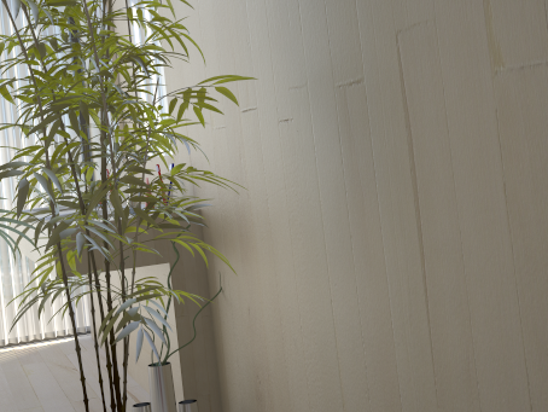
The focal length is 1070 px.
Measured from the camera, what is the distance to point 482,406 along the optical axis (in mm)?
1982

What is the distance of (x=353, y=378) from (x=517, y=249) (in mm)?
915

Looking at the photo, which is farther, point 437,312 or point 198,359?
point 198,359

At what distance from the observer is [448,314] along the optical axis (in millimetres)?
2065

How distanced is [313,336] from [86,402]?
60 cm

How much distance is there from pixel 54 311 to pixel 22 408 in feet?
5.59

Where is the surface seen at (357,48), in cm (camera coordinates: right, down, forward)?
(18, -34, 232)

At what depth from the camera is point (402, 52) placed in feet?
6.91

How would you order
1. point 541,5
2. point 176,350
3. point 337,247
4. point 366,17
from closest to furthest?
point 541,5 < point 366,17 < point 337,247 < point 176,350

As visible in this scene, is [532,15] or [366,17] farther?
[366,17]

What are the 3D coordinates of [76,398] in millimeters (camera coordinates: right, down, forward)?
(-839, 812, 4653)

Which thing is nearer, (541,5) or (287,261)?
(541,5)

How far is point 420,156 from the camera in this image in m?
2.09

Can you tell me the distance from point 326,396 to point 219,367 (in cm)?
114

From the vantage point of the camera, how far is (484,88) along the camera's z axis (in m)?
1.81

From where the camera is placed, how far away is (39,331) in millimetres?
6159

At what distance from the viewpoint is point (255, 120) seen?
10.2 feet

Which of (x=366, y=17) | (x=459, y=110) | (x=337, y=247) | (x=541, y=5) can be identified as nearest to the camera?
(x=541, y=5)

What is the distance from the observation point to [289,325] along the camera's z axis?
304cm

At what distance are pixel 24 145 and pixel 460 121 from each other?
4595mm

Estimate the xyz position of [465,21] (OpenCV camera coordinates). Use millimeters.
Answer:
(335, -323, 1845)

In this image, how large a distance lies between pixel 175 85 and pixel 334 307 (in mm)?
1632

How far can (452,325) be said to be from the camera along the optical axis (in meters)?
2.06
